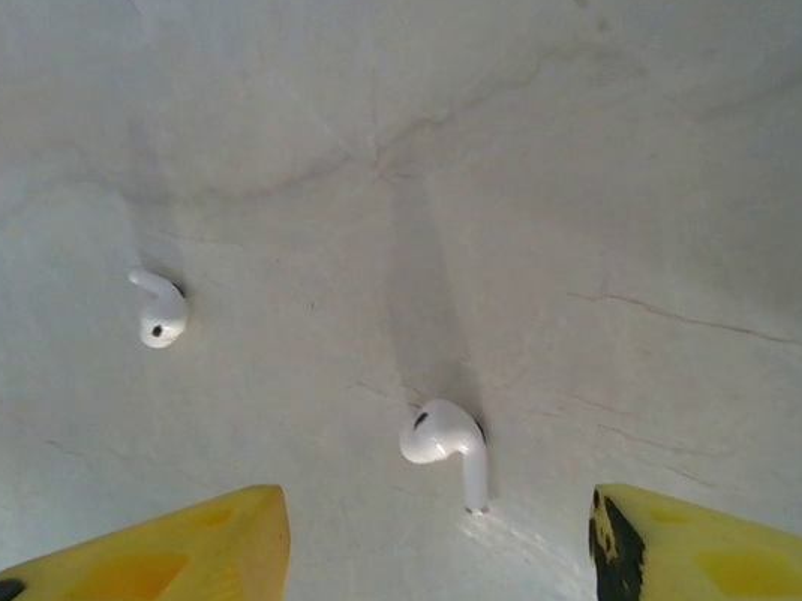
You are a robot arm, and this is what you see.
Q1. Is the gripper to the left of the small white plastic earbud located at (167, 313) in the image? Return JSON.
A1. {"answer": false}

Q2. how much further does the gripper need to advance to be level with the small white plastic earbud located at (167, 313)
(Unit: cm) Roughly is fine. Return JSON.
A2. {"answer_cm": 11}

